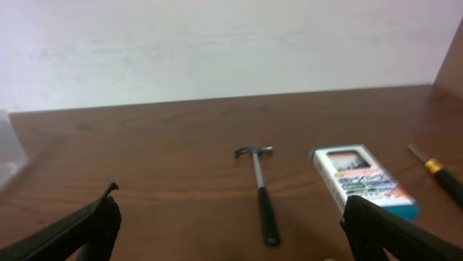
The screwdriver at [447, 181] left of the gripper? no
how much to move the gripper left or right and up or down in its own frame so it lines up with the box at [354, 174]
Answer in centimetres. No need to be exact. Shift 17cm to the right and 11cm down.
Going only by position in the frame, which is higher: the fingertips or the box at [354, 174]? The box at [354, 174] is higher in the frame.
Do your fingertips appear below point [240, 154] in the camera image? Yes.
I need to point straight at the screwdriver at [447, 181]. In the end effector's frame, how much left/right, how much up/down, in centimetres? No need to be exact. You'd move 29cm to the right and 12cm down.
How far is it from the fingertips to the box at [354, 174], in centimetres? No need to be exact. The gap is 28cm.
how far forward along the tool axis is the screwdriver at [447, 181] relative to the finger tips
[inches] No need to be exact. 7in.
